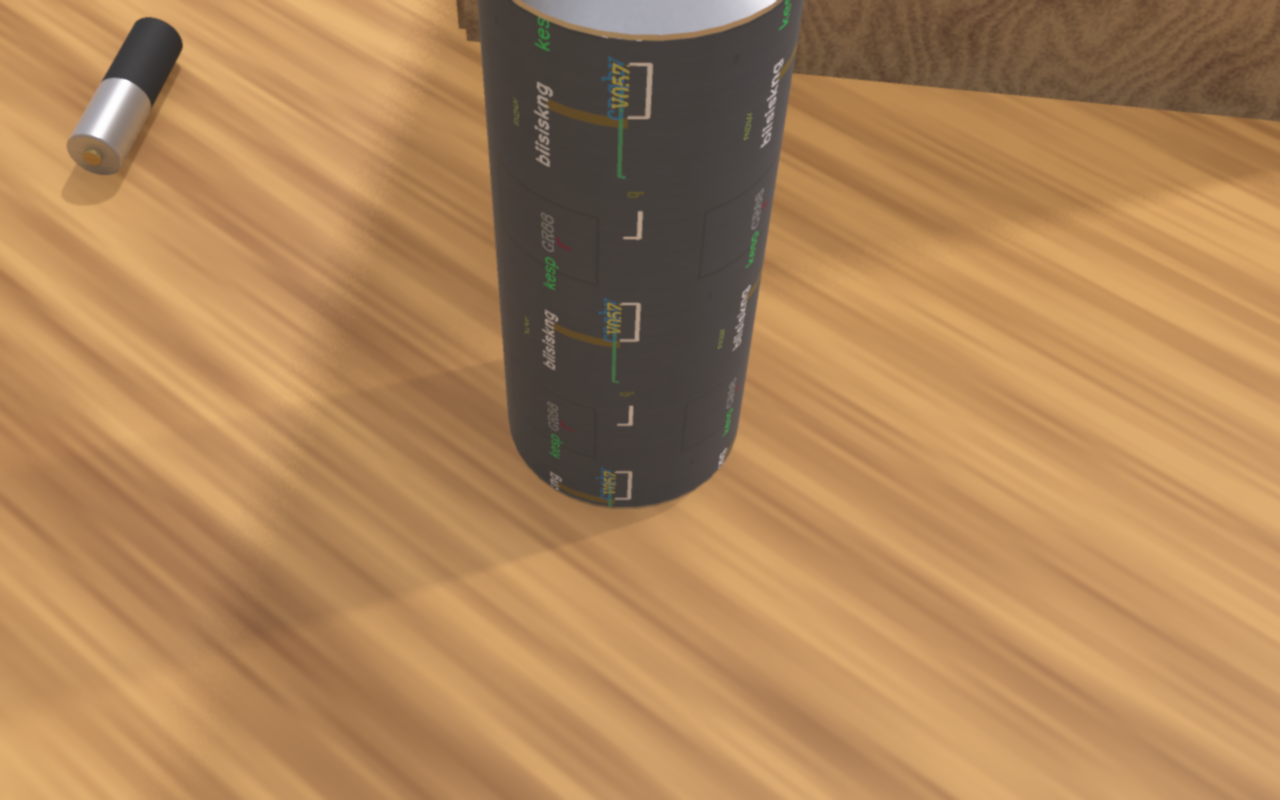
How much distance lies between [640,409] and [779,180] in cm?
12.3

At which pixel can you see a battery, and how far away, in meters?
(125,97), 0.357 meters

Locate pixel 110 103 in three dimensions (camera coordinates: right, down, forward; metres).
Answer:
(-0.140, -0.078, 0.354)

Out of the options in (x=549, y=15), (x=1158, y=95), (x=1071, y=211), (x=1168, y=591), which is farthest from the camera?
(x=1158, y=95)

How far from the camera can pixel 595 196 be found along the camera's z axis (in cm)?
22.1

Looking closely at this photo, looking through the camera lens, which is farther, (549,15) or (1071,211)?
(1071,211)

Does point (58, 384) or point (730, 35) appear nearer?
point (730, 35)

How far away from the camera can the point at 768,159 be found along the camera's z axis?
0.23 metres

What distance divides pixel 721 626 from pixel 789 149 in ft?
0.49

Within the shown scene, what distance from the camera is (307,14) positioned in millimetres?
402

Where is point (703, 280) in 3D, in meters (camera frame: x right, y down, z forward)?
(0.011, -0.021, 0.241)

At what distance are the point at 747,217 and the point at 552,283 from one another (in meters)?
0.04

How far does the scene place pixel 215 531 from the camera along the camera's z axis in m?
0.29

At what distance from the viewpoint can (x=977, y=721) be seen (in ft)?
0.89

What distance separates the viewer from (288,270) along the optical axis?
339 millimetres

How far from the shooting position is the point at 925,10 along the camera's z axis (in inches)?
14.63

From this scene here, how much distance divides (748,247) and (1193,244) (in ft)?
0.56

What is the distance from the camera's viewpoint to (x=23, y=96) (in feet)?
1.23
